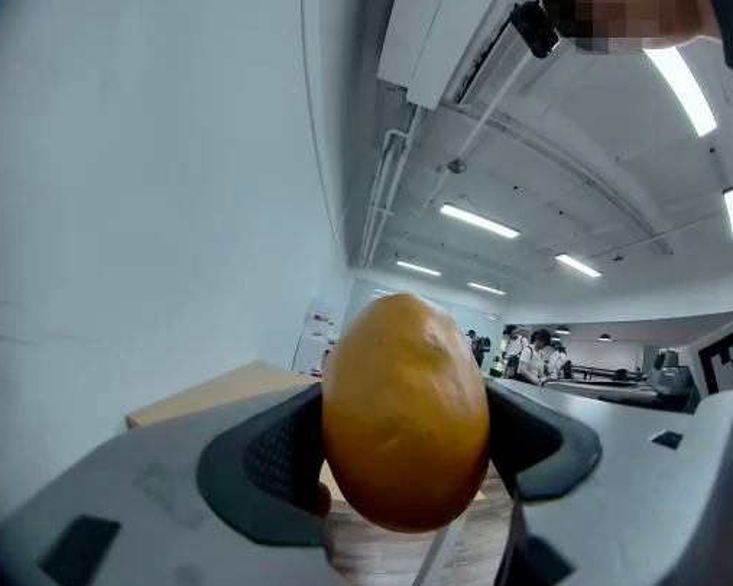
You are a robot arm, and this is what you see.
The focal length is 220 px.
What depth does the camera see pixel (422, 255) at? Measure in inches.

200.1in

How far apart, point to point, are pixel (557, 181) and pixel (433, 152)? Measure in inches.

67.1in

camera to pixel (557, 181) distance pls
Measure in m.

1.934m

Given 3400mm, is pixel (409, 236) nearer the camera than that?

no

